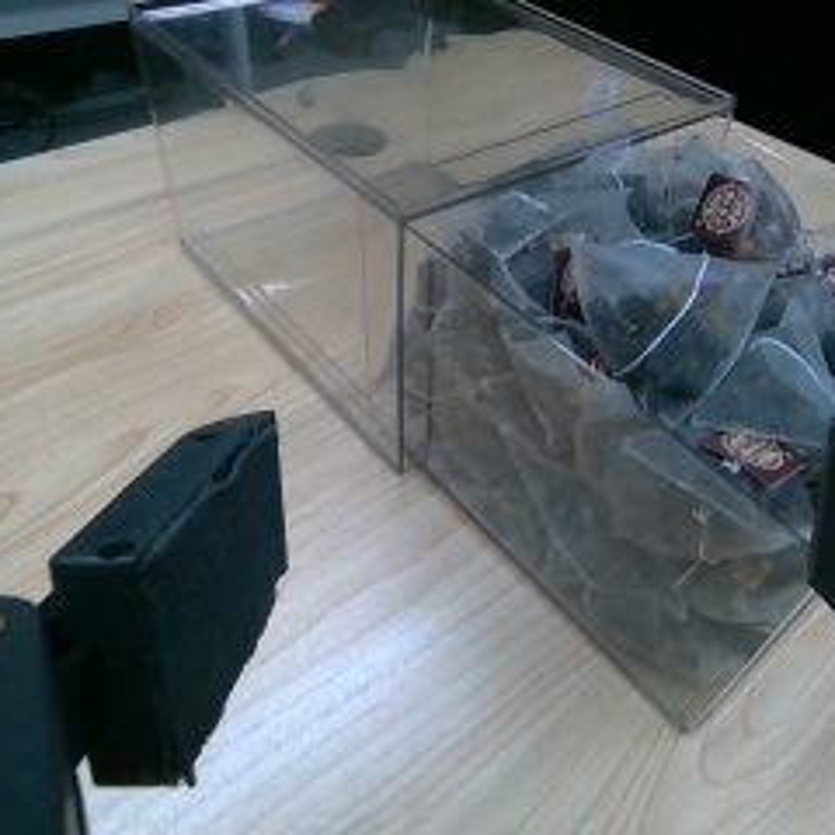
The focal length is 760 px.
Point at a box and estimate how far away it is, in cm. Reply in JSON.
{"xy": [419, 147], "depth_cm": 43.7}
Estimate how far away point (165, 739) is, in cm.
7.0
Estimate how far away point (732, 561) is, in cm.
18.0
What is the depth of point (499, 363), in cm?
22.0
